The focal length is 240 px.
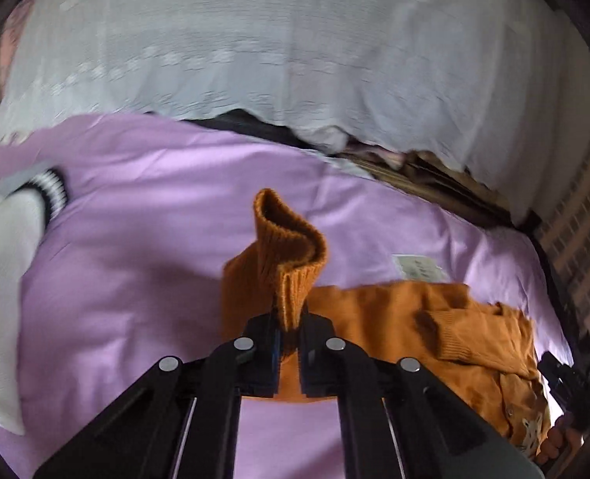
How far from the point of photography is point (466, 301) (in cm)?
25.7

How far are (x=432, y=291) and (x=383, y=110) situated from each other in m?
0.394

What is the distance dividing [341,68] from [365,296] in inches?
17.97

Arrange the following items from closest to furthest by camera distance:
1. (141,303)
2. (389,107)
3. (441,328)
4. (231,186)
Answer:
(141,303) → (441,328) → (231,186) → (389,107)

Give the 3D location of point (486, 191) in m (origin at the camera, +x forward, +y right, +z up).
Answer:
(0.539, 0.577, 0.143)

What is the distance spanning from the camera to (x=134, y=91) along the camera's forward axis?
1.320ft

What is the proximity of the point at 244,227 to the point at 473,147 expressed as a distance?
0.588m

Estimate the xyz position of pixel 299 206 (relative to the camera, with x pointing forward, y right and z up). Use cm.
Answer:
(33.0, 0.6, 4.5)

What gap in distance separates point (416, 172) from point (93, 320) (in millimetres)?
674

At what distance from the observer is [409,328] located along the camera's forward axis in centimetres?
21.3

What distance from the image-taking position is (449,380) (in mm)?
159

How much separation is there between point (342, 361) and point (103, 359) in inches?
6.37

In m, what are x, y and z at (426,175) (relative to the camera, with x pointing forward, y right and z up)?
(0.541, 0.345, 0.167)

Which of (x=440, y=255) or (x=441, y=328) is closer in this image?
(x=441, y=328)

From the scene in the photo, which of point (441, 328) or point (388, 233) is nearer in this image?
point (441, 328)

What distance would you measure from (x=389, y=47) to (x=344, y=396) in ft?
1.897

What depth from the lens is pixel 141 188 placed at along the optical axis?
247 millimetres

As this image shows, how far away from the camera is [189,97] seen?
0.443 meters

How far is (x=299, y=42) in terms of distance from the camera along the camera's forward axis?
38.2 cm

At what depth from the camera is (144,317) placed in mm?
149

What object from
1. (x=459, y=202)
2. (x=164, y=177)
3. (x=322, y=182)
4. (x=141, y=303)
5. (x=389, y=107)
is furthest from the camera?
(x=459, y=202)

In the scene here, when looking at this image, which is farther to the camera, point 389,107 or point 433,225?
point 389,107

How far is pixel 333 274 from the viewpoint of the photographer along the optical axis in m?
0.257
